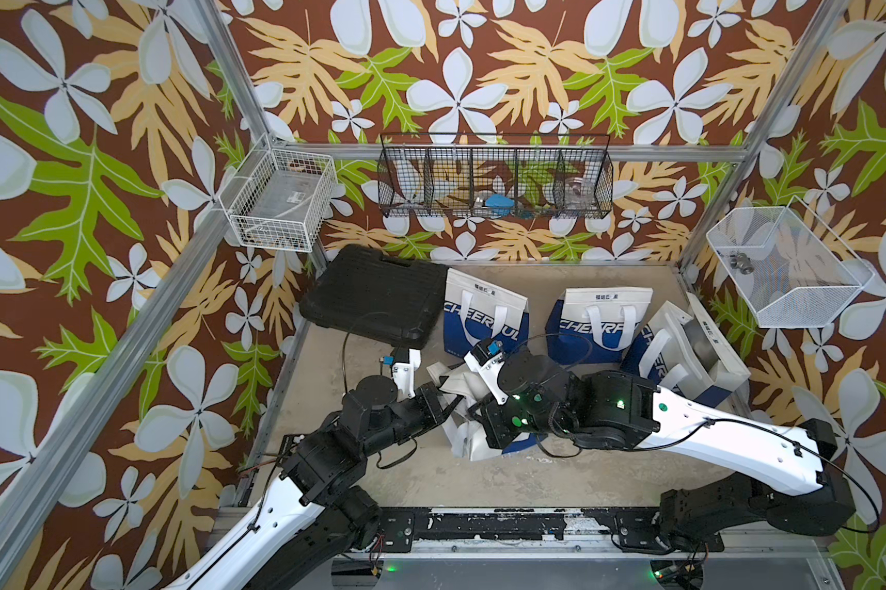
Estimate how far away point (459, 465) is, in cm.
84.3
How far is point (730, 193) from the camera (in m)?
1.03
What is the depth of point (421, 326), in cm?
98.2
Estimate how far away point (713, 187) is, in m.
1.05
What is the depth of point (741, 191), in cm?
100.9
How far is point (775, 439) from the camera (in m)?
0.41
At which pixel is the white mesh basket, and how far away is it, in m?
(761, 248), 0.906 m
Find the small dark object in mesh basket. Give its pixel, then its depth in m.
(741, 261), 0.862 m
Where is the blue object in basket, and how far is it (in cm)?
(500, 203), 96.4 cm
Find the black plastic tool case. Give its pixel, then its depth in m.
(384, 298), 1.048 m
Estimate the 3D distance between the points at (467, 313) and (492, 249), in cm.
42.9
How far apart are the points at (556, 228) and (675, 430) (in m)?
0.84
